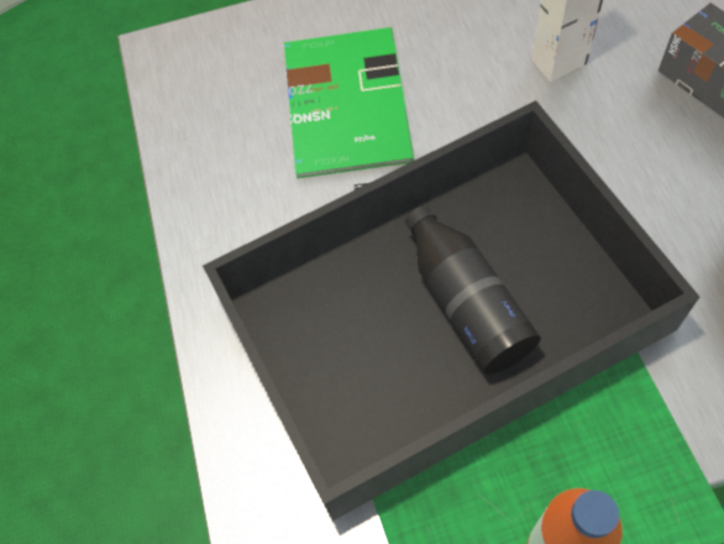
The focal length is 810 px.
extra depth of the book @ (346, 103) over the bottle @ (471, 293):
7.2 inches
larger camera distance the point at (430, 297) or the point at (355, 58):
The point at (355, 58)
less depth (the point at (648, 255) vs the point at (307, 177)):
The point at (648, 255)
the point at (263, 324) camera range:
32.7 inches
